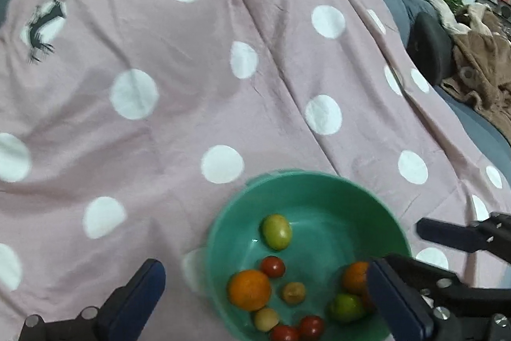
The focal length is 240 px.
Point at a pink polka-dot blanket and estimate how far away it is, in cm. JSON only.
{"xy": [154, 75], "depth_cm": 27.5}
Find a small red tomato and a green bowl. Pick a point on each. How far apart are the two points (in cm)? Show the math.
Small red tomato: at (273, 266), depth ≈ 26.2 cm
Green bowl: at (341, 226), depth ≈ 31.1 cm
Gap in the image plane ≈ 10.0 cm
Depth gap = 31.1 − 26.2 = 4.9 cm
Straight-line distance = √(gap in the image plane² + depth gap²) = √(10.0² + 4.9²) = 11.1 cm
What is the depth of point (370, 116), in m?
0.406
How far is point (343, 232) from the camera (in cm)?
30.9
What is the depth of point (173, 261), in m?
0.255
